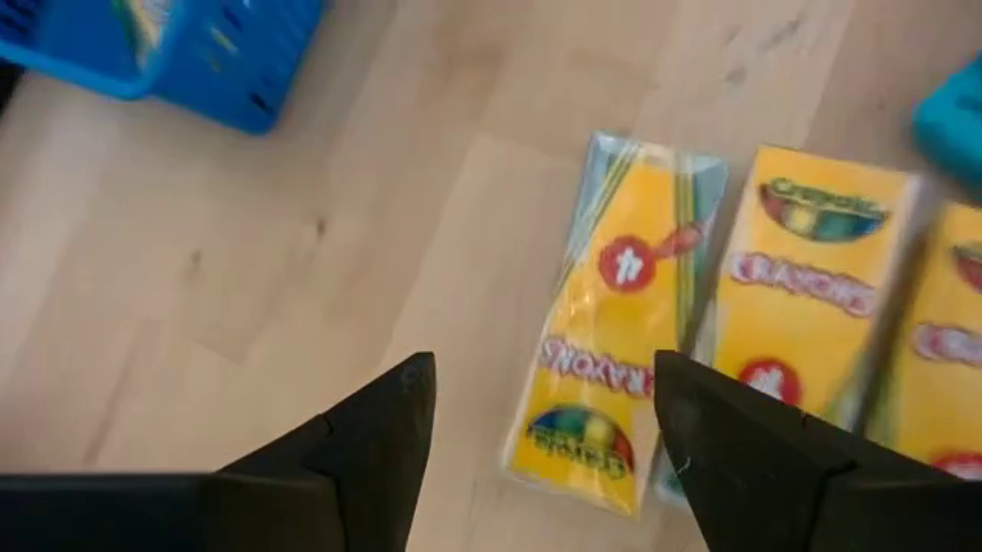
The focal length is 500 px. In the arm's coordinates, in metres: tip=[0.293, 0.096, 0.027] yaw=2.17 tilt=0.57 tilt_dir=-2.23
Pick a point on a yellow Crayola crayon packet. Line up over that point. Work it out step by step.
Yellow Crayola crayon packet: at (585, 430)
Spot straight below the gripper: (551, 368)
Error right in the image: about 0.008 m
Error up in the image: about -0.016 m
Image right, in the arm's axes = (cos(yaw), sin(yaw)) = (cos(2.17), sin(2.17)) = (-0.564, 0.826)
Image up, in the arm's axes = (-sin(yaw), cos(yaw)) = (-0.826, -0.564)
Move = error right * image right + error up * image up = 0.008 * (-0.564, 0.826) + (-0.016) * (-0.826, -0.564) = (0.009, 0.016) m
Goal = tip + move = (0.293, 0.096) + (0.009, 0.016) = (0.302, 0.112) m
Distance to move = sqrt(0.009^2 + 0.016^2) = 0.018 m
Already lined up (within 0.02 m)? 0.018 < 0.02, so yes
